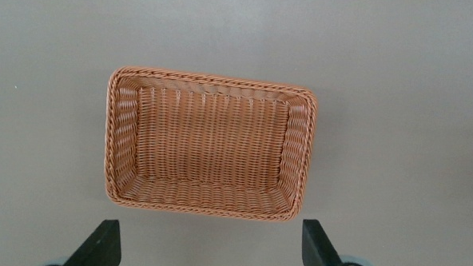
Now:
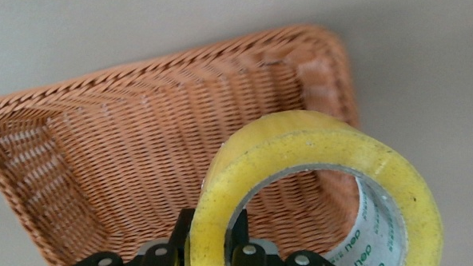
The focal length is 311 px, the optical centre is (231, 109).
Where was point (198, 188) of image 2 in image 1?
[211, 155]
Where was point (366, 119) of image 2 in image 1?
[313, 146]
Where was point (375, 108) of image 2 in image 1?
[319, 141]
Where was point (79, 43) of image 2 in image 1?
[182, 54]
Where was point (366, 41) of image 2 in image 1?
[324, 106]
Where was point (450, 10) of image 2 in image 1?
[362, 105]
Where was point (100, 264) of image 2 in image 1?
on the gripper
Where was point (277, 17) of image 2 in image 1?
[289, 80]
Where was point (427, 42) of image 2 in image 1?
[349, 116]
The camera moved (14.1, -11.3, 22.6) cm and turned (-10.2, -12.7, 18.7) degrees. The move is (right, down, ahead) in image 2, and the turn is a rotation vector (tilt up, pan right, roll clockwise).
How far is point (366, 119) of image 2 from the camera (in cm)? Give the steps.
Same point in image 1: (313, 146)
Lens distortion: small
Corrected for the turn = (313, 146) rotated by (10.2, 12.7, -18.7) degrees = (391, 49)
Shift in y = 49 - 119 = -70 px
Pixels from centre = 49 - 109 = -60 px
Depth = (focal length * move down - pixels from centre * move ahead) / shift = (311 * (-11.3) - (-60) * 22.6) / (-70) = (-3514.3 - (-1356)) / (-70) = -2158.3 / (-70) = 30.8 cm
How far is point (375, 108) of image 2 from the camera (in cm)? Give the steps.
Same point in image 1: (319, 141)
Lens distortion: small
Corrected for the turn = (319, 141) rotated by (10.2, 12.7, -18.7) degrees = (397, 42)
Shift in y = 42 - 108 = -66 px
Pixels from centre = 42 - 109 = -67 px
Depth = (focal length * move down - pixels from centre * move ahead) / shift = (311 * (-11.3) - (-67) * 22.6) / (-66) = (-3514.3 - (-1514.2)) / (-66) = -2000.1 / (-66) = 30.3 cm
